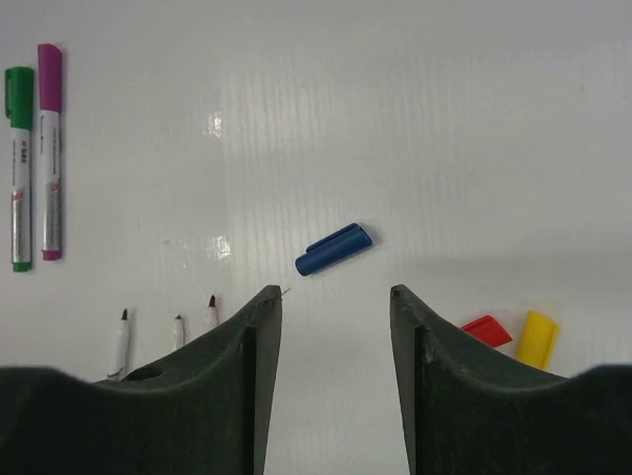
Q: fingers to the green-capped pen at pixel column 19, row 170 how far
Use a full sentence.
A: The distance separating the green-capped pen at pixel column 19, row 170 from the fingertips is 27cm.
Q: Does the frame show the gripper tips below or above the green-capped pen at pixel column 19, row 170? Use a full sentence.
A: The gripper tips appear below the green-capped pen at pixel column 19, row 170 in the frame.
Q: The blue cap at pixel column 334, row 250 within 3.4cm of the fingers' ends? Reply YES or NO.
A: NO
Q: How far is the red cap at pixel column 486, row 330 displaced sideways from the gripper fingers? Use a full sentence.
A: The left/right displacement of the red cap at pixel column 486, row 330 relative to the tool tip is 7cm to the right.
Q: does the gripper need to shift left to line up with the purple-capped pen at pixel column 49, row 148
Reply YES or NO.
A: YES
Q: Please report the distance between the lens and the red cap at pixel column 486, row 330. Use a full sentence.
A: In camera coordinates, the red cap at pixel column 486, row 330 has a depth of 19cm.
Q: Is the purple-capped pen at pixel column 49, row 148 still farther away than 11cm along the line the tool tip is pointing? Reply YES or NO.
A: YES
